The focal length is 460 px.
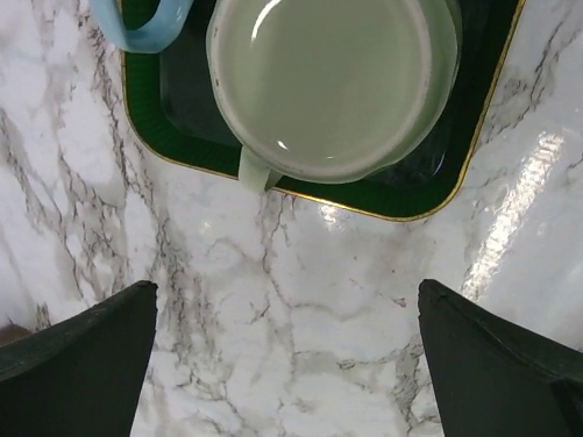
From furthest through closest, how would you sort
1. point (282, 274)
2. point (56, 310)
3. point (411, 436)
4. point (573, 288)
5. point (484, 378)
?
point (56, 310), point (411, 436), point (282, 274), point (573, 288), point (484, 378)

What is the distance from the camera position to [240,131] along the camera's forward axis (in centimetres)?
16.1

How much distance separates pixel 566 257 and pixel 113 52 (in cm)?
27.6

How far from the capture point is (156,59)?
256mm

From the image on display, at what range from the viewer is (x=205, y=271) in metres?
0.318

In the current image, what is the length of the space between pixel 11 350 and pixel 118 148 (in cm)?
22.3

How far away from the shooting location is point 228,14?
143mm

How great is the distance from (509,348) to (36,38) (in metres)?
0.306

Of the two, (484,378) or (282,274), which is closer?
(484,378)

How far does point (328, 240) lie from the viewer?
27.7 cm

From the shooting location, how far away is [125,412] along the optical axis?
0.121 meters

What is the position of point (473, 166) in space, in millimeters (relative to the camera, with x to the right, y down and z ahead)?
(93, -26, 231)

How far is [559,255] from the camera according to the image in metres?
0.236

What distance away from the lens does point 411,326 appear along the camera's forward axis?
0.935ft

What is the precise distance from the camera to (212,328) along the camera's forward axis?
0.341 m

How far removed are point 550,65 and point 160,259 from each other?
0.865 feet

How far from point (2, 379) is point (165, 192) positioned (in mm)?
231

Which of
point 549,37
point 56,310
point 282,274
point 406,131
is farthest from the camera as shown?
point 56,310

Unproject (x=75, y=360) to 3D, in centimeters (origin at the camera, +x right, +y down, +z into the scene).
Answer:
(-4.6, 3.0, 9.6)

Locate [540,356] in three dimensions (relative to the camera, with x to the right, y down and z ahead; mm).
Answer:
(46, 25, 82)

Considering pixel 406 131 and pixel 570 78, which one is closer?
pixel 406 131

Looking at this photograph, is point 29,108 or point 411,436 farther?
point 411,436

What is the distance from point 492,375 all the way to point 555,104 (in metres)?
0.167
